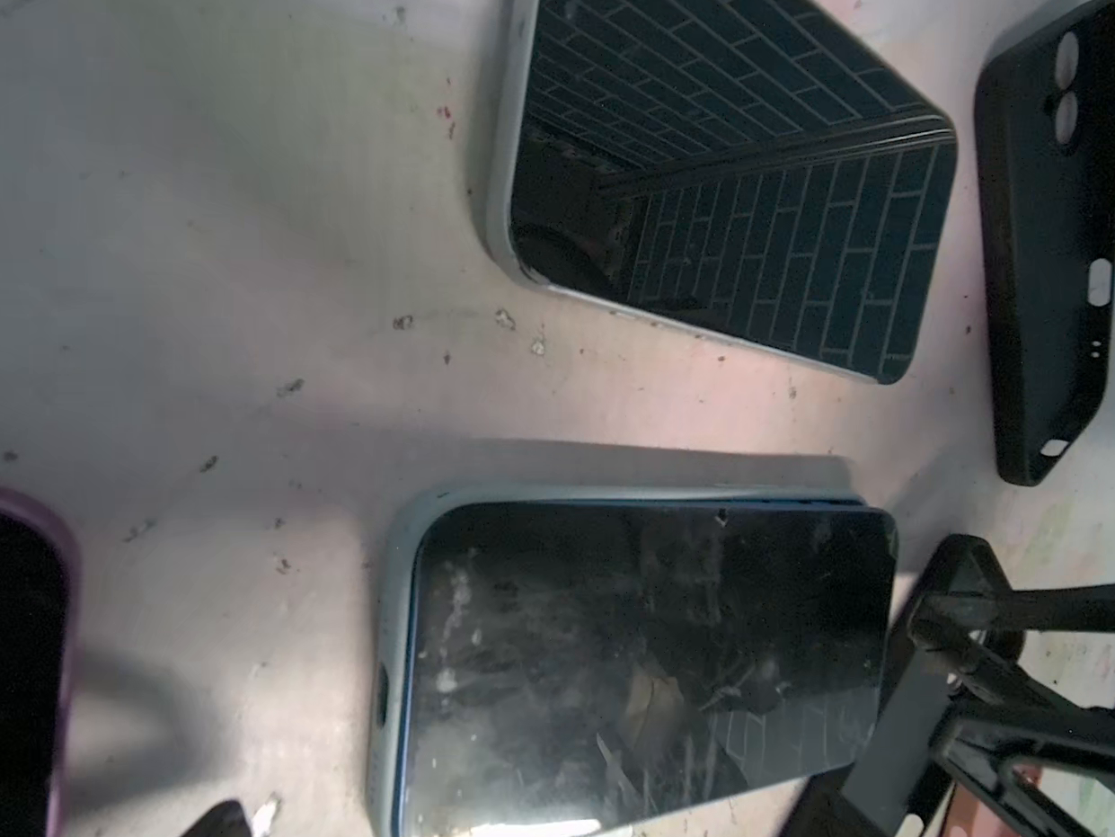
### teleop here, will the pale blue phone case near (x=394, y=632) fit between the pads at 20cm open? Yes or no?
yes

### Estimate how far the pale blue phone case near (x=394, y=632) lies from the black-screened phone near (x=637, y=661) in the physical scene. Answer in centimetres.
5.5

